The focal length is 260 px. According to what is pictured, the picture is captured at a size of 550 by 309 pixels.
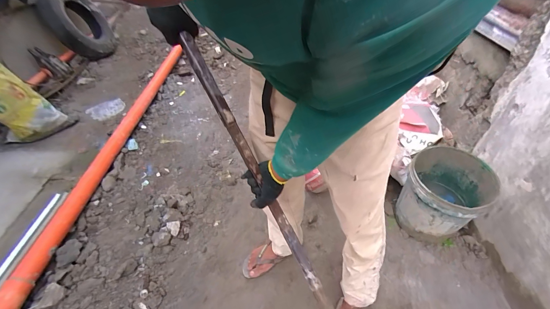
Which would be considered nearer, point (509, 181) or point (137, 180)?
point (509, 181)

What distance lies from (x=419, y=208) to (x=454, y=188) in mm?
286

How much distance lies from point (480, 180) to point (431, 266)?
0.41 metres

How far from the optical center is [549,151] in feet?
2.74

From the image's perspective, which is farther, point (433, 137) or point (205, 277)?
point (433, 137)

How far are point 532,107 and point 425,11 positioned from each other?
110.0 centimetres

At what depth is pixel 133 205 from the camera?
4.463 feet

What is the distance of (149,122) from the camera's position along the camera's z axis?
1892mm

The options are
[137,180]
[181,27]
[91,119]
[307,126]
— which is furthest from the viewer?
[91,119]

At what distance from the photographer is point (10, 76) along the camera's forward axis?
170.0cm

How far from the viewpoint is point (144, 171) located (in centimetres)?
152.5

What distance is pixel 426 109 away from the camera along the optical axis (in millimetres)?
1413

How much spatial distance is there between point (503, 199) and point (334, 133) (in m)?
1.04

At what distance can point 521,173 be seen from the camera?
3.080 feet

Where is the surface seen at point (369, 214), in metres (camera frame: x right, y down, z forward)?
(0.240, 0.152, 0.663)

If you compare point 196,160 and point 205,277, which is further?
point 196,160

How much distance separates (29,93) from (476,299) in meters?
2.67

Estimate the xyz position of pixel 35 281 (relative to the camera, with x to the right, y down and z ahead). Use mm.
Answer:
(-975, 517, 1095)

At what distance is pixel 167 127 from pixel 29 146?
34.72 inches

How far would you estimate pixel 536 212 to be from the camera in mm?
882

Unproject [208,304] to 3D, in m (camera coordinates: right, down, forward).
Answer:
(-0.257, 0.579, 1.025)

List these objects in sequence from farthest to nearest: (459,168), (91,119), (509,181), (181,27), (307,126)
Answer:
1. (91,119)
2. (459,168)
3. (509,181)
4. (181,27)
5. (307,126)

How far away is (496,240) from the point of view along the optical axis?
1.04 m
